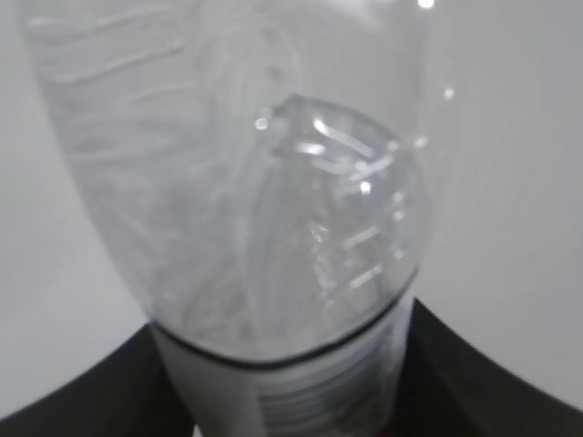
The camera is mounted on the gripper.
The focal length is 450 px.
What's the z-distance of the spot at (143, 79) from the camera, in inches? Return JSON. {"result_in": 13}
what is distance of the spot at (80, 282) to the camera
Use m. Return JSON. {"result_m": 0.32}
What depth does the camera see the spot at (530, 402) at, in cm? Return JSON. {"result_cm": 7}
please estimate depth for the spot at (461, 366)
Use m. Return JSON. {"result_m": 0.08}
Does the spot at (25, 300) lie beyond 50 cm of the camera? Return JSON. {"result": false}
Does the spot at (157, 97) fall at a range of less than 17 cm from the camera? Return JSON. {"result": false}
